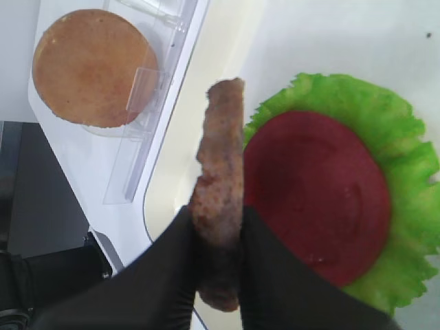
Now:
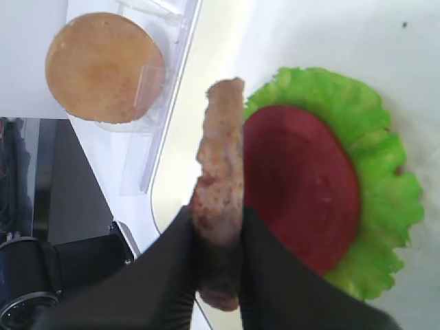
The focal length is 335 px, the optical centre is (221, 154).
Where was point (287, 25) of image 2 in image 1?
[299, 32]
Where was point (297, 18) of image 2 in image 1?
[311, 25]
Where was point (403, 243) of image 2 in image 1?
[435, 250]
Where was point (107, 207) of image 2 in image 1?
[83, 217]
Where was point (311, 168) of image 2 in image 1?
[337, 175]
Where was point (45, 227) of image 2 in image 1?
[4, 239]
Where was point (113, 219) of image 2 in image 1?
[89, 230]
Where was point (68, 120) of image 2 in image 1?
[38, 124]
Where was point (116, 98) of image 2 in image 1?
[107, 101]
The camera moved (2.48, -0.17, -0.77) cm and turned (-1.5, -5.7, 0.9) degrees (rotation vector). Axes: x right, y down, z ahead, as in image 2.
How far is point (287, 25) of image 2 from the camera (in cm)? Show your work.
Match in image 1: (299, 32)
Lens distortion: small
Corrected for the turn = (299, 32) rotated by (1.5, 5.7, -0.9) degrees = (334, 17)
Parallax in x = 334 - 287 = 47 px
Pixels from centre = 334 - 221 = 113 px
Depth = (focal length · move right - pixels from centre · move ahead) / parallax = (335 · 2.48 - 113 · (-0.77)) / 47 = (830.8 - (-87.01)) / 47 = 917.81 / 47 = 19.5 cm
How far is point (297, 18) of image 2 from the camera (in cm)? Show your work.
Match in image 1: (311, 25)
Lens distortion: small
Corrected for the turn = (311, 25) rotated by (1.5, 5.7, -0.9) degrees = (347, 9)
Parallax in x = 347 - 297 = 50 px
Pixels from centre = 347 - 221 = 126 px
Depth = (focal length · move right - pixels from centre · move ahead) / parallax = (335 · 2.48 - 126 · (-0.77)) / 50 = (830.8 - (-97.02)) / 50 = 927.82 / 50 = 18.6 cm
